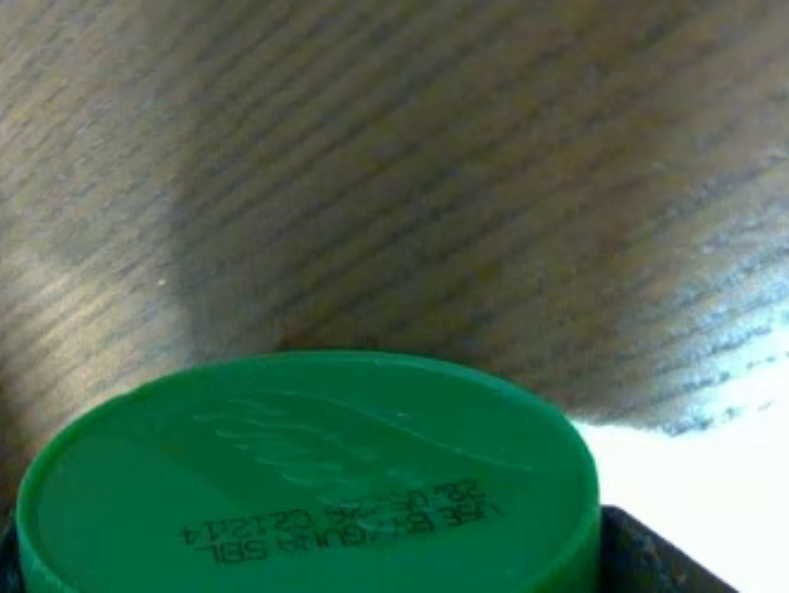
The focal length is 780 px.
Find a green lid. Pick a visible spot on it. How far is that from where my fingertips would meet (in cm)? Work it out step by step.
Where the fingertips would meet: pixel (299, 582), depth ≈ 9.5 cm
Green lid: pixel (312, 517), depth ≈ 7.9 cm
Forward = object depth - fingertip depth = 7.9 - 9.5 = -1.6 cm
Right of the fingertips ≈ 0.1 cm
Down from the fingertips ≈ -1.3 cm
Straight-line distance = √(forward² + right² + down²) = √((-1.6)² + 0.1² + (-1.3)²) = 2.1 cm
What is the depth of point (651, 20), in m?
0.096
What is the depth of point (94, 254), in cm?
13.4
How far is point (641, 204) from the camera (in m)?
0.102
